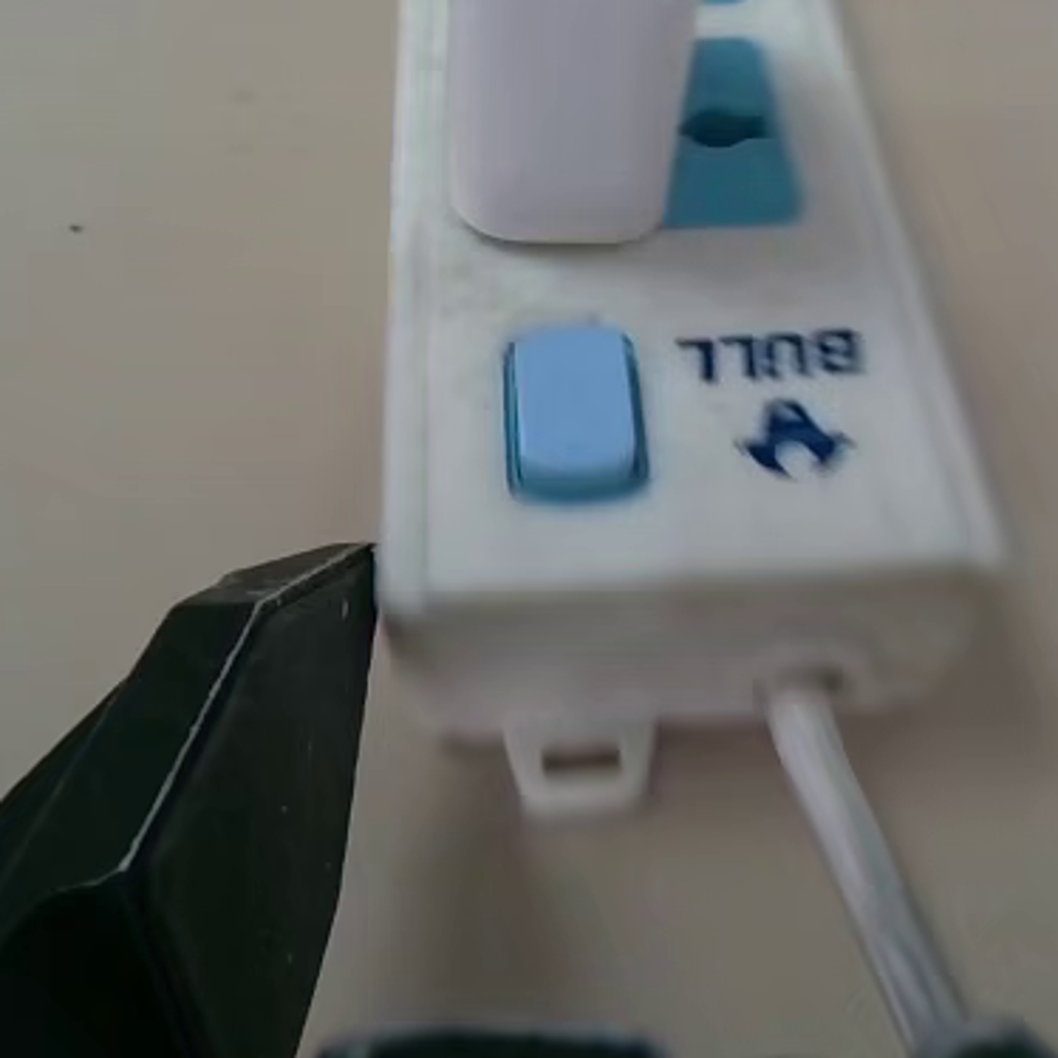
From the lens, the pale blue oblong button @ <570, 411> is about 10.5 cm away.
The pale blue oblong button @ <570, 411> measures 1.3 cm across.
